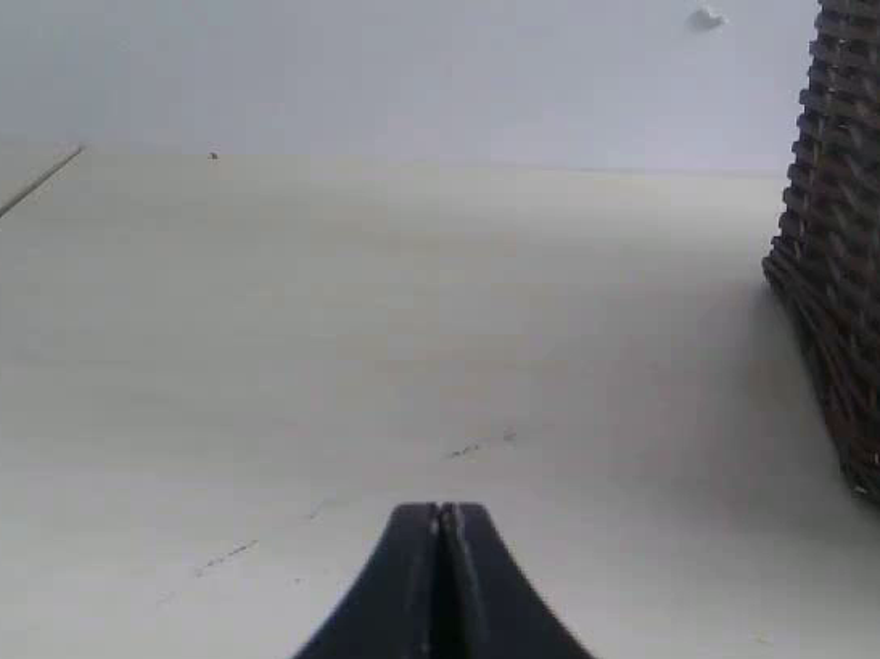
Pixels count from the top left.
Relative to the gripper, how far over to the left or right is the basket at column 874, row 243?
[A] 22.7 cm left
[B] 22.7 cm right
Answer: B
What's the remaining forward stroke to the basket at column 874, row 243?
[A] 14.1 cm
[B] 31.0 cm
[C] 45.9 cm
[D] 20.9 cm
Answer: B
